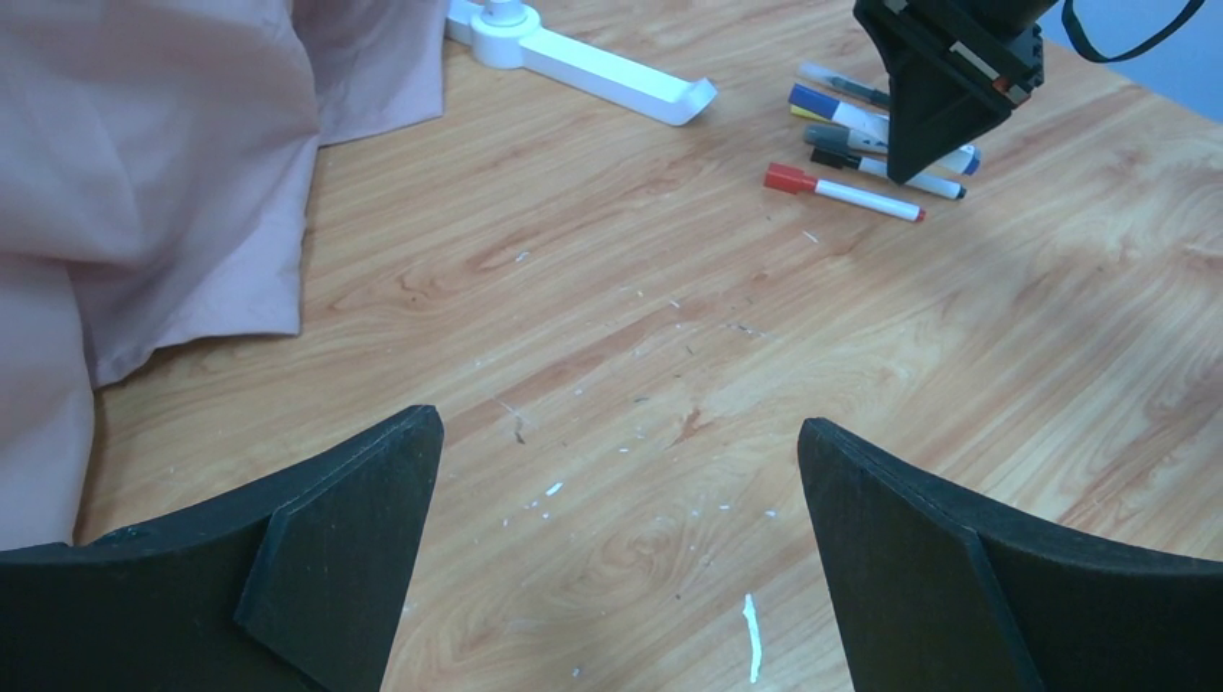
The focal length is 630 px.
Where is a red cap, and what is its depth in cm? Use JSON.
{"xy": [788, 179], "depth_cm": 41.1}
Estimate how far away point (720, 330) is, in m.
0.35
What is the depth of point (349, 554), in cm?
10.1
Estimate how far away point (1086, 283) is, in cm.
37.4
